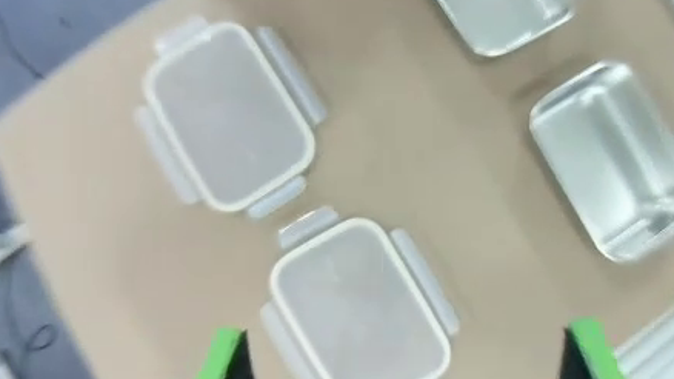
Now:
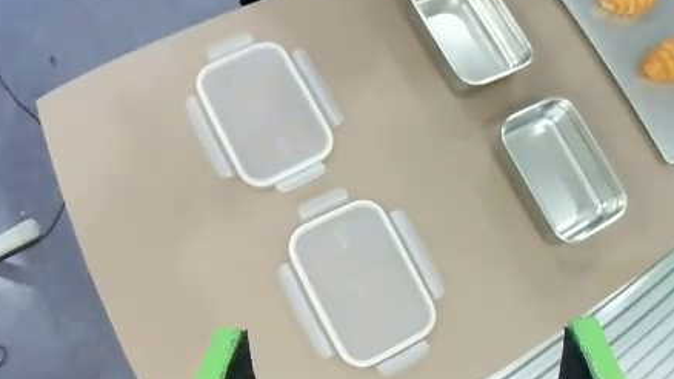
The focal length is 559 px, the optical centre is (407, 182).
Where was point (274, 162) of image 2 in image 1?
[245, 180]
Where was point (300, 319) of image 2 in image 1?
[291, 366]
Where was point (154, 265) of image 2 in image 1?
[126, 312]
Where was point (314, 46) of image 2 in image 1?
[286, 20]
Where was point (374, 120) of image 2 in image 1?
[367, 111]
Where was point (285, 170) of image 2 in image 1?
[259, 188]
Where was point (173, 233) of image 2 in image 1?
[140, 274]
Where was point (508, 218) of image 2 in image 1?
[544, 224]
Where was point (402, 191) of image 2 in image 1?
[406, 202]
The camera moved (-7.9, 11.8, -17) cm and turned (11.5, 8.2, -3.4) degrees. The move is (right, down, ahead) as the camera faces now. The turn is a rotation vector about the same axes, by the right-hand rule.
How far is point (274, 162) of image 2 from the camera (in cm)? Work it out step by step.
In image 1: (245, 180)
Lens distortion: small
Without the rotation = (245, 180) rotated by (-11.5, -8.2, 3.4) degrees = (147, 284)
Shift in x = 147 − 274 = -127 px
Pixels from centre = 147 − 407 = -260 px
Depth = (focal length × move right − pixels from centre × move ahead) / shift = (559 × (-7.9) − (-260) × (-17)) / (-127) = (-4416.1 − 4420) / (-127) = -8836.1 / (-127) = 69.6 cm
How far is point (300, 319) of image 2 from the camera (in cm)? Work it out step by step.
In image 1: (291, 366)
Lens distortion: too large to triangulate
Estimated depth ≈ 64.1 cm
